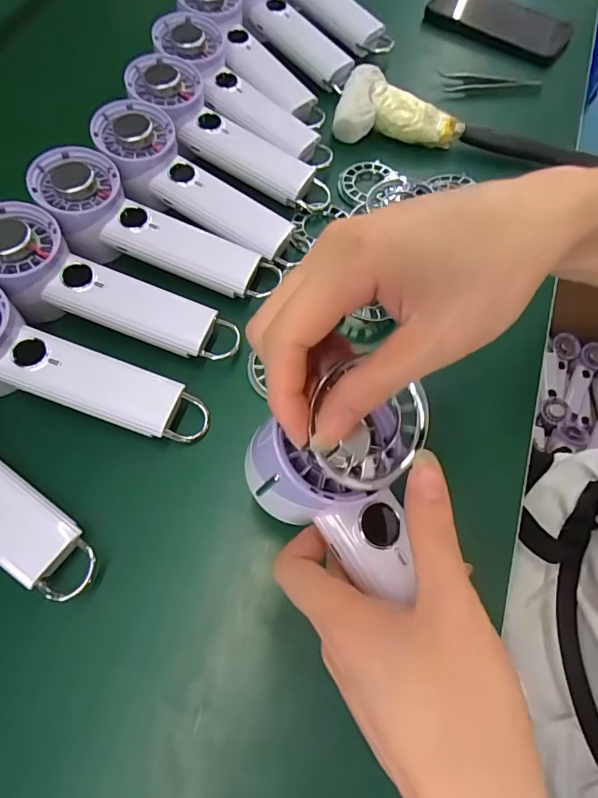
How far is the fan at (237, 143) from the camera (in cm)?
40.5
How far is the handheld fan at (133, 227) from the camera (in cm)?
36.3
